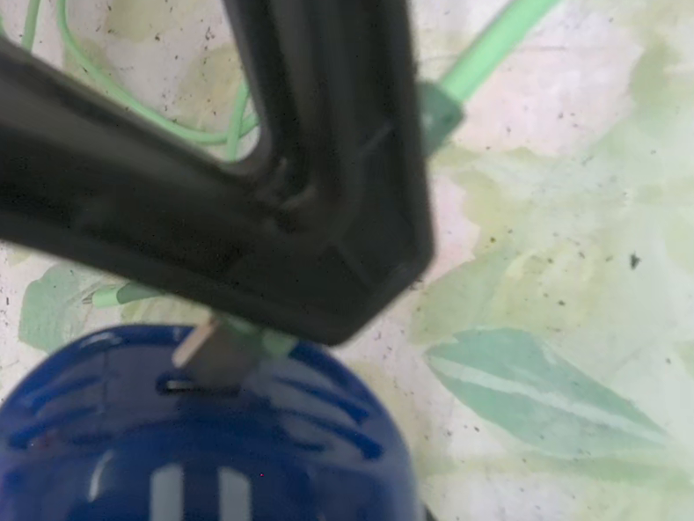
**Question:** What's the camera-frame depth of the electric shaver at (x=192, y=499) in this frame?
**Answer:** roughly 0.061 m

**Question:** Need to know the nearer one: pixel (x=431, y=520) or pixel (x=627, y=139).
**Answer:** pixel (x=431, y=520)

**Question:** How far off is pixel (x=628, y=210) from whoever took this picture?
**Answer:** roughly 0.164 m

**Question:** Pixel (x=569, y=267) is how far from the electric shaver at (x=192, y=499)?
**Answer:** roughly 0.131 m

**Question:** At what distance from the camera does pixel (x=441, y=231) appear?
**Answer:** roughly 0.181 m

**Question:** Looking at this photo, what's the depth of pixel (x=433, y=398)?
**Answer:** roughly 0.183 m

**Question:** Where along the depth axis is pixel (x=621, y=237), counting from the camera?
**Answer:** roughly 0.165 m

